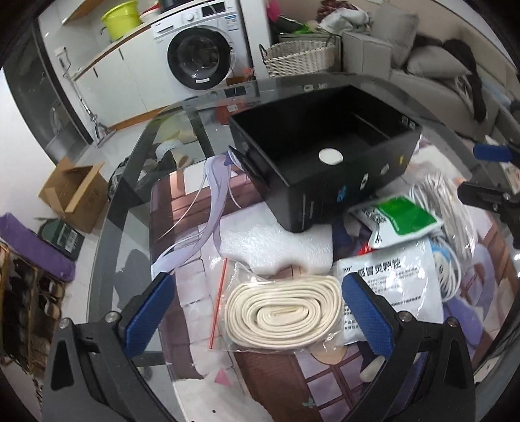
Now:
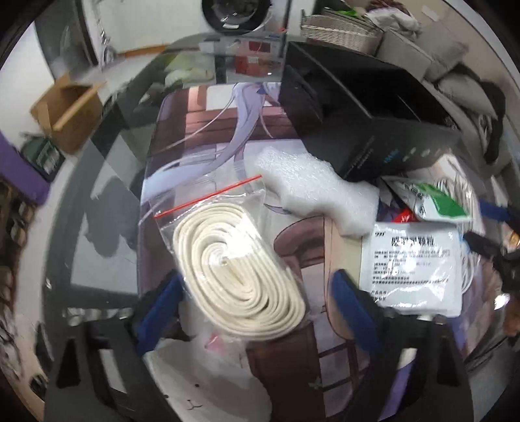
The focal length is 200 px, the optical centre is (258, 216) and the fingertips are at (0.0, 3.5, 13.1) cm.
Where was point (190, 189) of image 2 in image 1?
[185, 268]
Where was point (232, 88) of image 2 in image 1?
[203, 165]
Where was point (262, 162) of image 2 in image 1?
[225, 247]
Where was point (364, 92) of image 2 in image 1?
[319, 126]
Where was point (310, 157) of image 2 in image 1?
[265, 225]
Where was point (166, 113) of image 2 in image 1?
[155, 204]
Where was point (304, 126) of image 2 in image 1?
[261, 191]
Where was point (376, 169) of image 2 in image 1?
[331, 210]
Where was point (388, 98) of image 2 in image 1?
[346, 121]
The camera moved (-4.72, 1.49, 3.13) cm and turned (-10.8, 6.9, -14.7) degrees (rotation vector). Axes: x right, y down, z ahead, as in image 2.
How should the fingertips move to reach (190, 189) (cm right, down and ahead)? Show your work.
Same point in image 1: (185, 268)
Lens distortion: too large to triangulate
Depth ≈ 14.1 cm
Right of the camera ≈ -5.1 cm
Down from the camera ≈ -2.0 cm
Offset = (right, down, depth) − fingertips = (-5.1, -2.0, 14.1) − (0.0, 3.5, 13.1) = (-5.1, -5.5, 1.0) cm
Between the fingers? no
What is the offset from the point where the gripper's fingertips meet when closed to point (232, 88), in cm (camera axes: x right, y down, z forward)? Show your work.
Same point in image 1: (203, 165)
Lens distortion: large, but it has little effect on this depth
With the camera's turn undone = (203, 165) rotated by (10.8, -6.9, 14.7) degrees = (193, 102)
Disparity in x = 193 − 232 = -39 px
Pixels from centre = 193 − 258 = -65 px
Depth = (focal length × move right − pixels from centre × move ahead) / disparity = (200 × (-4.72) − (-65) × 3.13) / (-39) = (-944 − (-203.45)) / (-39) = -740.55 / (-39) = 19.0 cm
Right of the camera ≈ -2.9 cm
Down from the camera ≈ -14.4 cm
Offset = (right, down, depth) − fingertips = (-2.9, -14.4, 19.0) − (0.0, 3.5, 13.1) = (-2.9, -17.9, 5.9) cm
Between the fingers? no
